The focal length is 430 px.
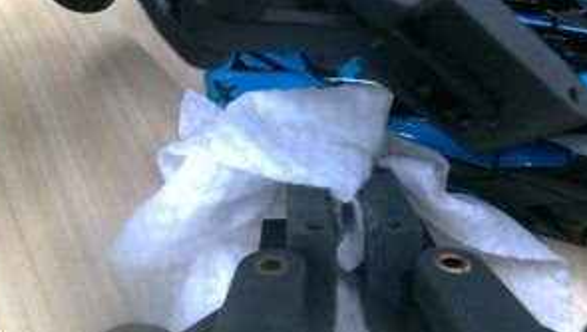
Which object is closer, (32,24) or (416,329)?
(416,329)

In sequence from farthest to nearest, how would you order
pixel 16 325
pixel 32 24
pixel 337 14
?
pixel 32 24, pixel 16 325, pixel 337 14

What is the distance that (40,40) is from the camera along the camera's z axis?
0.175 metres

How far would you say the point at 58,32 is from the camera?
17.5 centimetres

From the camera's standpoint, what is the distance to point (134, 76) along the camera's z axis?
0.156 meters

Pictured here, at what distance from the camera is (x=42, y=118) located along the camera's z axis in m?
0.154

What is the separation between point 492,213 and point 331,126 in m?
0.037

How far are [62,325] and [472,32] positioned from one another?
0.119 m

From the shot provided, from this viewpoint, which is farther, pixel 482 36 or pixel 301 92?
pixel 301 92

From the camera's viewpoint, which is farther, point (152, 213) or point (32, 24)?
point (32, 24)

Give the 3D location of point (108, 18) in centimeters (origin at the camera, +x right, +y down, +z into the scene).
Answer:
(-7.4, -5.9, 17.4)

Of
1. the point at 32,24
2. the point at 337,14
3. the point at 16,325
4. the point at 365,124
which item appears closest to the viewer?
the point at 337,14

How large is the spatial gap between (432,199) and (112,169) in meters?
0.099

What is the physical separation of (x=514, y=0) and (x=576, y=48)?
18 millimetres

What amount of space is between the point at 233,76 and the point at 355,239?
0.197 ft

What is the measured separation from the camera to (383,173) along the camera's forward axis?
0.086 m

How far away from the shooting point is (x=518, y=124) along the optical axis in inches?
2.95

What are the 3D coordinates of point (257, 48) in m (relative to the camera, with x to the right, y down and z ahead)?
(-0.005, -0.017, 0.063)

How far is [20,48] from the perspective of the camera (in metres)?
0.174

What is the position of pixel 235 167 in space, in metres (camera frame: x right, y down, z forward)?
(-0.011, 0.000, 0.086)

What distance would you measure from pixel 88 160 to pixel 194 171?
0.068 metres

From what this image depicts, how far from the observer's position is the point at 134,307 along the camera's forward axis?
3.98 inches

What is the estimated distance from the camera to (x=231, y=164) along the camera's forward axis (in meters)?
0.086
